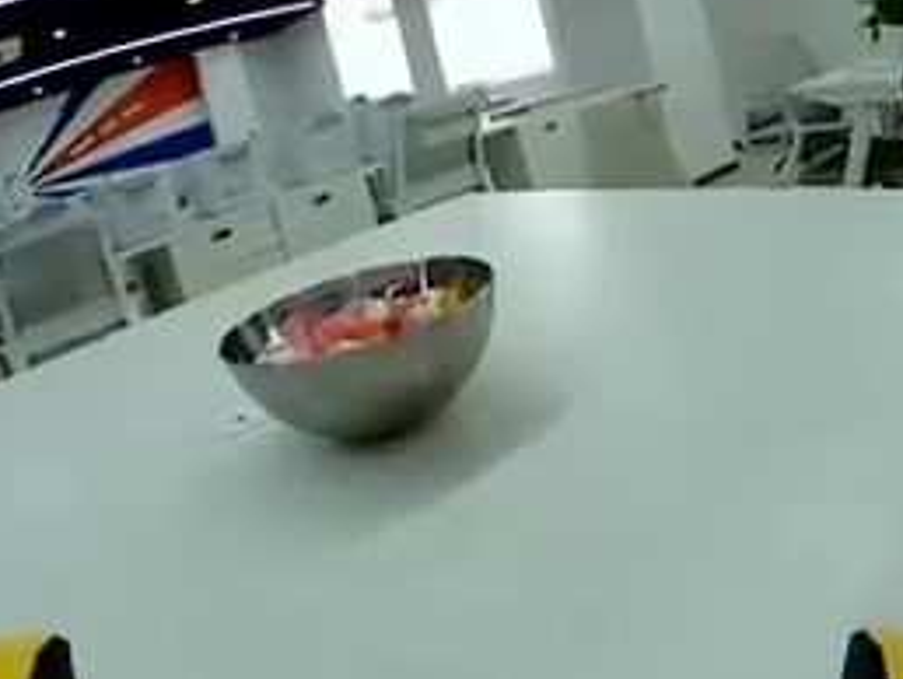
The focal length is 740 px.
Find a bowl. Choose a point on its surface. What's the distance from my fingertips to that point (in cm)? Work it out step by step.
Where the fingertips would meet: at (445, 578), depth ≈ 12.4 cm
Bowl: at (369, 393), depth ≈ 45.2 cm
Forward = object depth - fingertip depth = 45.2 - 12.4 = 32.8 cm
Right of the fingertips ≈ -5.3 cm
Down from the fingertips ≈ 1.1 cm
Straight-line distance = √(forward² + right² + down²) = √(32.8² + (-5.3)² + 1.1²) = 33.2 cm
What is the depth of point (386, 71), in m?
5.902
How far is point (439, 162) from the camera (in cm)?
297.7
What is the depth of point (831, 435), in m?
0.365
